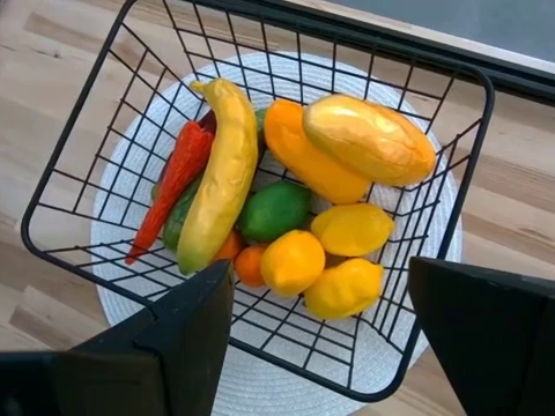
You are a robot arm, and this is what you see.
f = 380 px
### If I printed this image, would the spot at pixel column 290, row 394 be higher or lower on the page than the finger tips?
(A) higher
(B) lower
B

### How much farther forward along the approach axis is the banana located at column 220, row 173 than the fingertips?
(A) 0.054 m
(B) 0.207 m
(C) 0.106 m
B

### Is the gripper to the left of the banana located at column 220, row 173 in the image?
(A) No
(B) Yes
A

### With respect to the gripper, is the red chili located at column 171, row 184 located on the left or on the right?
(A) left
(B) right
A

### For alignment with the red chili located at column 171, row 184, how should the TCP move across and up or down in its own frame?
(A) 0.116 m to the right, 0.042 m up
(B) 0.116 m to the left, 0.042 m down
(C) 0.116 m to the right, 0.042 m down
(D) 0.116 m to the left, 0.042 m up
B

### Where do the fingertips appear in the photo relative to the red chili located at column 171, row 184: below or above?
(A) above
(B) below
B

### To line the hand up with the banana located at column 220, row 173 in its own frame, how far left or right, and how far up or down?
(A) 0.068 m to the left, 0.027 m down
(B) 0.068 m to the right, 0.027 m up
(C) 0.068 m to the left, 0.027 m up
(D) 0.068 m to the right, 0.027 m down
A

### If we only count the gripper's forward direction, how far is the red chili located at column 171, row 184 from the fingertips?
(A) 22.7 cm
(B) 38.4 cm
A

